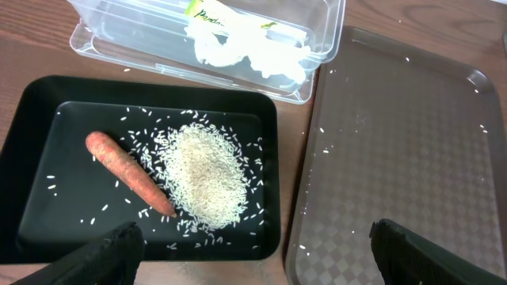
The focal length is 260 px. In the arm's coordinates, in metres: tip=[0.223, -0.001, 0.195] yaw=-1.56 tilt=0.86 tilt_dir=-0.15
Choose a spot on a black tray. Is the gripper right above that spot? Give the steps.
Black tray: at (32, 197)
Spot straight below the gripper: (220, 243)
Gap right in the image ≈ -0.197 m
Gap up in the image ≈ 0.041 m
Image right, in the arm's axes = (cos(yaw), sin(yaw)) = (cos(-1.56), sin(-1.56)) = (0.011, -1.000)
Image up, in the arm's axes = (-sin(yaw), cos(yaw)) = (1.000, 0.011)
Move = gap right × image right + gap up × image up = -0.197 × (0.011, -1.000) + 0.041 × (1.000, 0.011) = (0.039, 0.197) m
Target = tip + move = (0.223, -0.001) + (0.039, 0.197) = (0.262, 0.196) m
Length of the move = √(0.039² + 0.197²) = 0.201 m
Lined up (within 0.02 m)? 0.201 ≥ 0.02, so no
